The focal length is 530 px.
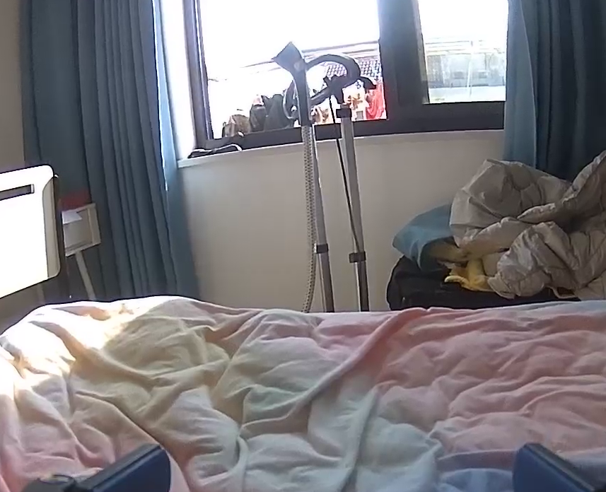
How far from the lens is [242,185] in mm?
1884

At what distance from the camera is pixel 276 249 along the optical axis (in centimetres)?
188.2

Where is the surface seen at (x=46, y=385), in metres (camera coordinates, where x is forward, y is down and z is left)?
(0.519, 0.144, 0.285)

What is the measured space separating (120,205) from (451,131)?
1.224 meters

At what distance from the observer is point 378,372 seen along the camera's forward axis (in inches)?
19.98

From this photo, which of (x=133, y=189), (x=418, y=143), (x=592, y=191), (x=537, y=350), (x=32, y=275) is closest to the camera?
(x=537, y=350)

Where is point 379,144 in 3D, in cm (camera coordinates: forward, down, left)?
(176.7, -34.9, -25.4)

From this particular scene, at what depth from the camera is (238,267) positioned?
1942mm

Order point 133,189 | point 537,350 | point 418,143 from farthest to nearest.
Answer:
point 133,189, point 418,143, point 537,350

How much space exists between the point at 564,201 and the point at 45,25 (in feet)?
6.595

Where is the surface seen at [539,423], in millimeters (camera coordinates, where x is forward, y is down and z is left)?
(393, 145, -198)

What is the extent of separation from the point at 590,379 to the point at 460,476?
20.1 centimetres

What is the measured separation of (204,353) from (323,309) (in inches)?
44.41

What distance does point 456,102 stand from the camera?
68.54 inches

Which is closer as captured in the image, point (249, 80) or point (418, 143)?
point (418, 143)

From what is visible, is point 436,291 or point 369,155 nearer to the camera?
point 436,291

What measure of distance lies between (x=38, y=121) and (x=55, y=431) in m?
1.890

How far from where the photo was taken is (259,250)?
1.904 m

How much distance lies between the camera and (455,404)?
44.8cm

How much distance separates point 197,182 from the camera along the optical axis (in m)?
1.933

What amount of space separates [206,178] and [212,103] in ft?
1.276

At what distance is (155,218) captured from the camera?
1.901 meters

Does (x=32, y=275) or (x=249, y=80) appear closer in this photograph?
(x=32, y=275)
